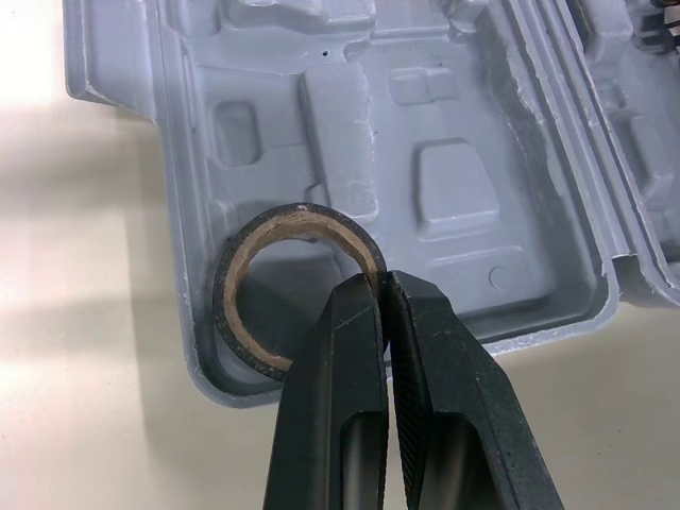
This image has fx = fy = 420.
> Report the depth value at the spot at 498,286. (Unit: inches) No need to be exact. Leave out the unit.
5
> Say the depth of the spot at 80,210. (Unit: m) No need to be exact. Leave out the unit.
0.12
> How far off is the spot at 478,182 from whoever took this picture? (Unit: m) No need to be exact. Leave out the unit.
0.13
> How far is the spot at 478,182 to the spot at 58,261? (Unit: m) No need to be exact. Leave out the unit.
0.13
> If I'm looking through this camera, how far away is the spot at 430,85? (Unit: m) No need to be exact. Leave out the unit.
0.14
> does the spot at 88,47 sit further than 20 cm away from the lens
nope
